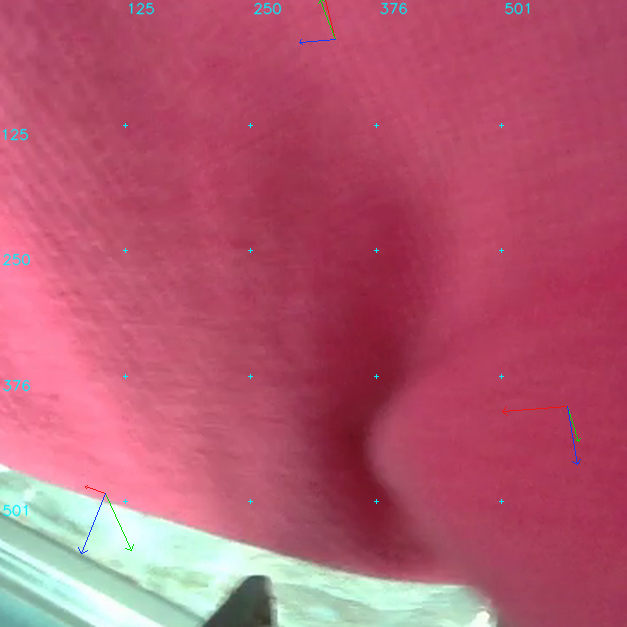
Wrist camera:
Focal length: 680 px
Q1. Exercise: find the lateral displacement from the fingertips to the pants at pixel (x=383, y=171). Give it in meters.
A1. Something like 0.001 meters left.

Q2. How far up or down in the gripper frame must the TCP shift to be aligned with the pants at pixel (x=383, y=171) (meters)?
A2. The pants at pixel (x=383, y=171) is 0.061 meters up.

